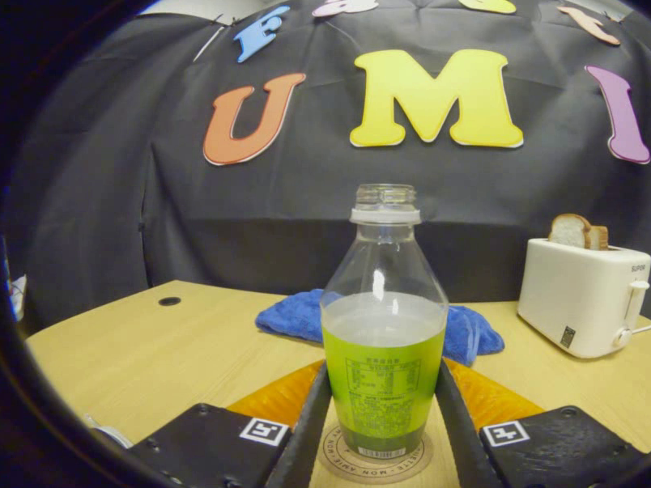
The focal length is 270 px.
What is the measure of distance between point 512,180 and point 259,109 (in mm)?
618

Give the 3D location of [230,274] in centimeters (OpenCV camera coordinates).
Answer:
(-24.9, 8.6, 63.8)

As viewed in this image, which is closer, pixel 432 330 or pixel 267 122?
pixel 432 330

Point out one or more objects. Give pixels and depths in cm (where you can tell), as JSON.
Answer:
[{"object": "blue cloth", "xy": [471, 332], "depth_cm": 27.4}, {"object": "water bottle", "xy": [384, 341]}, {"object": "white toaster", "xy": [585, 297], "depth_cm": 18.3}, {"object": "worktop", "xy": [192, 350], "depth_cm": 31.0}, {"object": "round coaster", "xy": [376, 467]}]

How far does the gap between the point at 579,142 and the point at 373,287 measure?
522 millimetres

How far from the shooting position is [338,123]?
0.492m

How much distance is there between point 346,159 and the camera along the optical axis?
48.6 centimetres

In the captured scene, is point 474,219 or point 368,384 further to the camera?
point 474,219

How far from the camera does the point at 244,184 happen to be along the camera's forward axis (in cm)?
59.0

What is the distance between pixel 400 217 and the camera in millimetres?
109

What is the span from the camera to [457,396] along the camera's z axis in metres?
0.083

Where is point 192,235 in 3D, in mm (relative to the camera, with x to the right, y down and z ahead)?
(-393, -28, 685)

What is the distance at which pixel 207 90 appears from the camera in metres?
0.685

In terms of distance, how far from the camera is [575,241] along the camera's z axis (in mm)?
237

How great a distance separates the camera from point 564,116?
27.5 centimetres

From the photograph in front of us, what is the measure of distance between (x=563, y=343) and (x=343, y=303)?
0.331 meters

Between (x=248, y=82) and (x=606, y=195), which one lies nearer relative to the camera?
(x=606, y=195)

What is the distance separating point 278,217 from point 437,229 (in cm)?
32.3
